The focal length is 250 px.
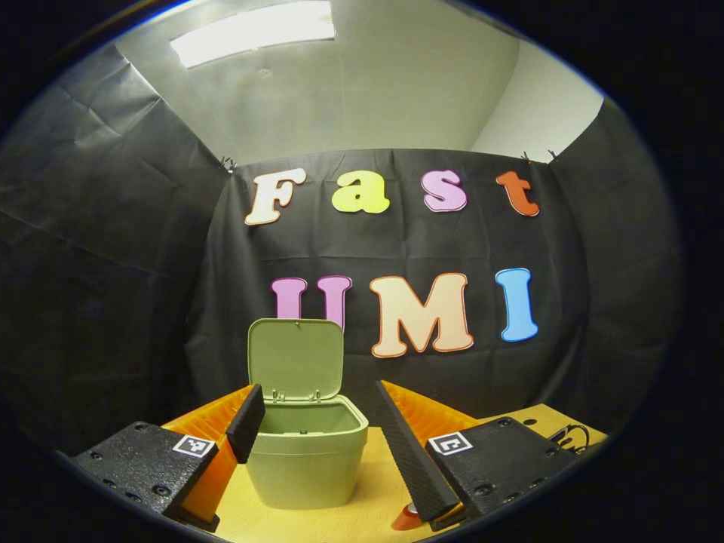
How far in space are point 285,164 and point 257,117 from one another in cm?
129.9

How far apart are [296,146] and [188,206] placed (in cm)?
175.9

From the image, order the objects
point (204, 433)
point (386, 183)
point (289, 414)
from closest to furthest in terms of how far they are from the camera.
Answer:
point (204, 433)
point (289, 414)
point (386, 183)

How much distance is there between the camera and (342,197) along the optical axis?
36.13 inches

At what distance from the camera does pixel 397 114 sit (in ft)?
5.700

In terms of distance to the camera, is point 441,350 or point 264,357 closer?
point 264,357

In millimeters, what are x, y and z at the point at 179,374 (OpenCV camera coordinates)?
(-641, 431, 611)

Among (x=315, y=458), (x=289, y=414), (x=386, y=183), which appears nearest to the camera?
(x=315, y=458)

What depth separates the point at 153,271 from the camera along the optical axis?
0.533 m

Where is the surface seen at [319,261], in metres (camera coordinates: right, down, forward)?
(-0.148, -0.041, 0.830)

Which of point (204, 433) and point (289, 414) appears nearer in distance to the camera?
point (204, 433)

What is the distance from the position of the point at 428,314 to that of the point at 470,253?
0.289m

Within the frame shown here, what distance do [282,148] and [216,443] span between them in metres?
2.574

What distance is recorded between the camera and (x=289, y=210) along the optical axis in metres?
0.902

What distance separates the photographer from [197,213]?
781 mm

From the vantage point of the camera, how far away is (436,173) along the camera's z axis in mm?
925

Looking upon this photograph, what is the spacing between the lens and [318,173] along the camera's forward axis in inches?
37.91

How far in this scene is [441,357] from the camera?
2.352ft

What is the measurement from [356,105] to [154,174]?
6.013ft

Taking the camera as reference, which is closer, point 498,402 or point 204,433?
point 204,433

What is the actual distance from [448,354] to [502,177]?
0.882 m

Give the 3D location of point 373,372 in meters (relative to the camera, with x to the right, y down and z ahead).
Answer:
(0.049, 0.373, 0.730)

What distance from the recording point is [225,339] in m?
0.789
